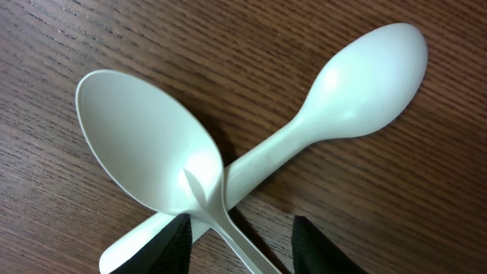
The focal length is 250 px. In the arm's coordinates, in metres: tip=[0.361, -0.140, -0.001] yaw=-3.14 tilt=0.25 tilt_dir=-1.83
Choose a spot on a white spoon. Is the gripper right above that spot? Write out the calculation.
White spoon: at (154, 148)
Going straight down, the gripper lands at: (239, 212)
Gap right in the image: about -0.032 m
Gap up in the image: about 0.030 m
Image right, in the arm's axes = (cos(yaw), sin(yaw)) = (cos(-3.14), sin(-3.14)) = (-1.000, -0.002)
Image up, in the arm's axes = (-sin(yaw), cos(yaw)) = (0.002, -1.000)
Move = gap right * image right + gap up * image up = -0.032 * (-1.000, -0.002) + 0.030 * (0.002, -1.000) = (0.032, -0.030) m
Target = tip + move = (0.361, -0.140) + (0.032, -0.030) = (0.393, -0.170) m
Distance to move = sqrt(0.032^2 + (-0.030)^2) = 0.044 m
Lined up (within 0.02 m)? 0.044 >= 0.02, so no
